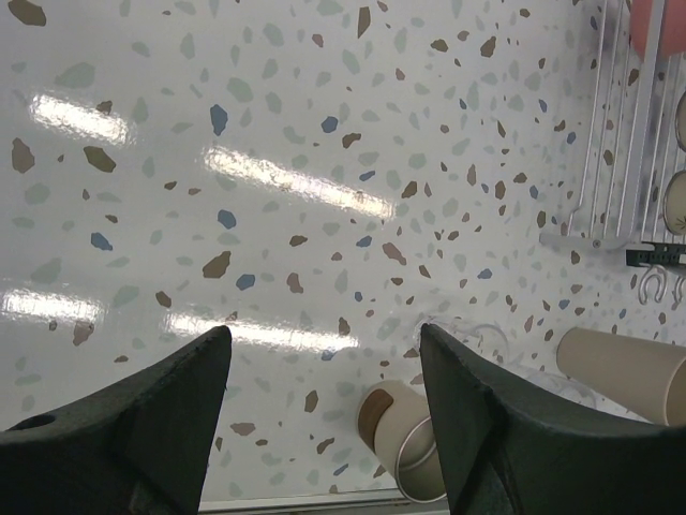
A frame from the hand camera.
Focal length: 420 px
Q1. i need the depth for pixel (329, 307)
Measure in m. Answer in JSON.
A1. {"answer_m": 0.37}

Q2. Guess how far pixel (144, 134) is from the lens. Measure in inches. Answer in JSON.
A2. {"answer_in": 11}

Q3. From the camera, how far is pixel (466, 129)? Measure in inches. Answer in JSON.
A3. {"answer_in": 16}

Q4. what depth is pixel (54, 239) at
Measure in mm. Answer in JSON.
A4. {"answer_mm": 275}

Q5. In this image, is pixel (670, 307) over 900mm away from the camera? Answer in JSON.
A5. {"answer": false}

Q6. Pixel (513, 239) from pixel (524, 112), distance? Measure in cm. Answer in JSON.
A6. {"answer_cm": 13}

